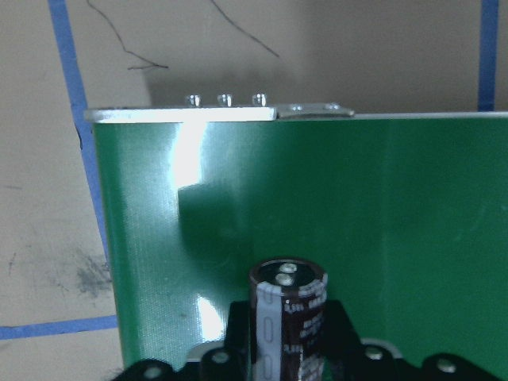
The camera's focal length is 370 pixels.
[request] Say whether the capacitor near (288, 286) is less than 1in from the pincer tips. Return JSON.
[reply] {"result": false}
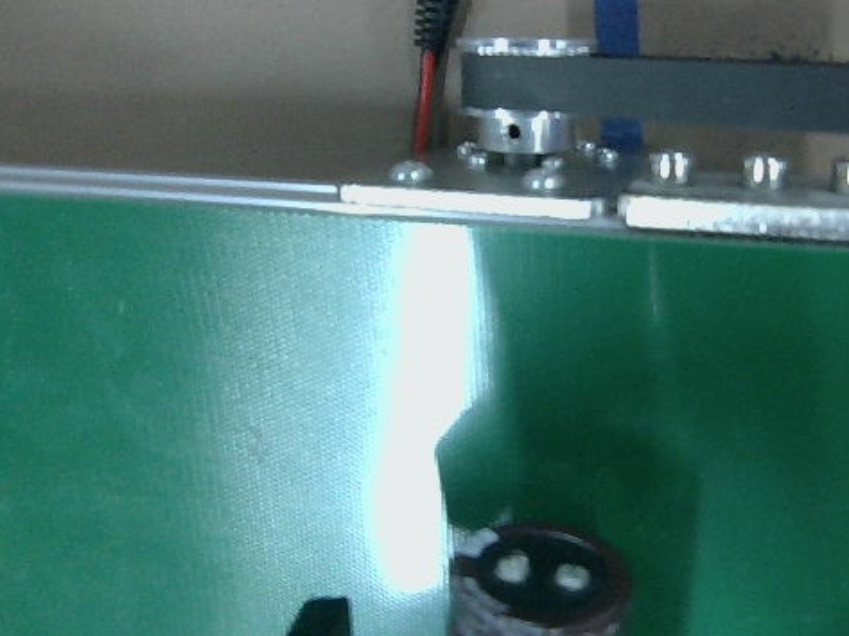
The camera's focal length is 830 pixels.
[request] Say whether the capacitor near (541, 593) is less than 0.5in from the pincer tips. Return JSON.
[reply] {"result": false}
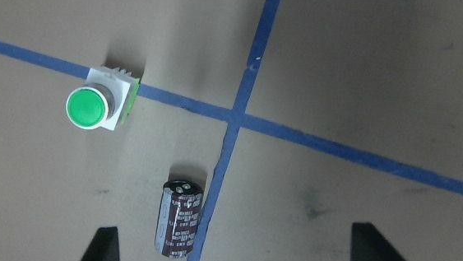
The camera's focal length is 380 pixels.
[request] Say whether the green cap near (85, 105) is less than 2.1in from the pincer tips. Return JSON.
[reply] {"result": false}
